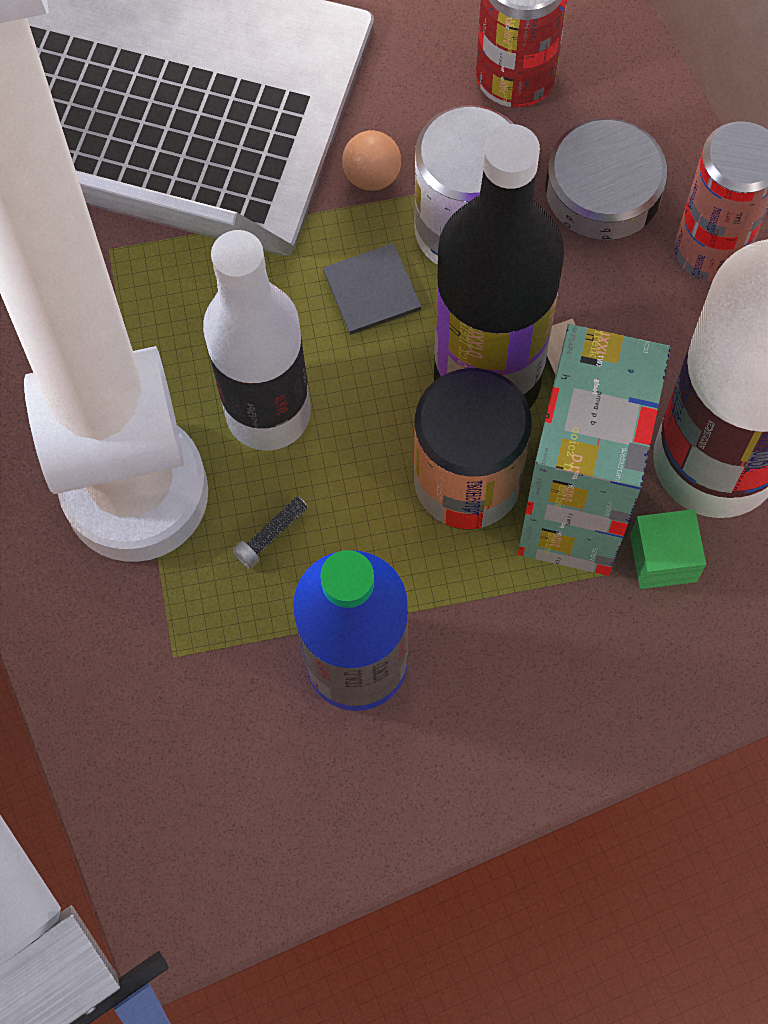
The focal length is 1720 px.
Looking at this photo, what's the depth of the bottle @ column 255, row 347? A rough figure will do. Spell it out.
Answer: one hundred five centimetres
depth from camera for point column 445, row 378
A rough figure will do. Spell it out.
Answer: one hundred nine centimetres
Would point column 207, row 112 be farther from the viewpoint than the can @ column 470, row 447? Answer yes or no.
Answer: yes
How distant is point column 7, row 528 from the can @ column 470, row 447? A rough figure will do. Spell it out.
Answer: thirty-three centimetres
